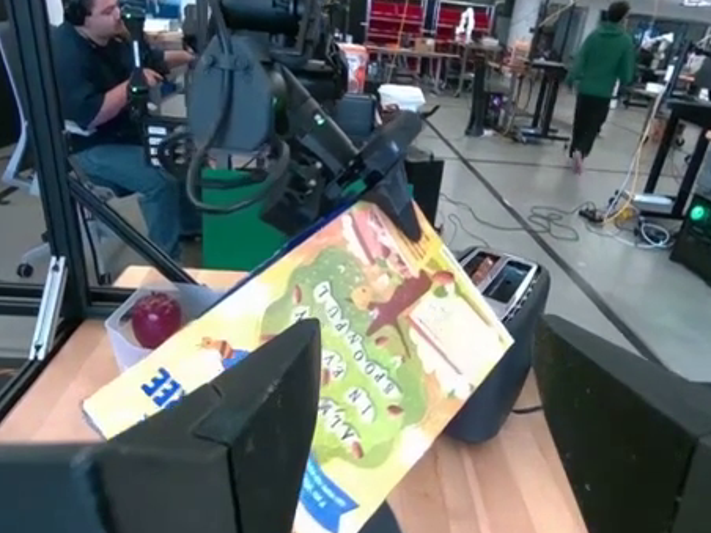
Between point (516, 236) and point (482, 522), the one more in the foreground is point (482, 522).
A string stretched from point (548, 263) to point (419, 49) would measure three hundred eighteen centimetres.
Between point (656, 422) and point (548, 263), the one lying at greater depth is point (548, 263).
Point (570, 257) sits three hundred thirty-eight centimetres from the camera.
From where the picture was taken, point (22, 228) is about three hundred eight centimetres away.
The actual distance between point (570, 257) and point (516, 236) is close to thirty-eight centimetres.
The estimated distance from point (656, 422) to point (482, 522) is fifty-five centimetres.
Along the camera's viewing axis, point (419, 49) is five hundred thirty-eight centimetres out.
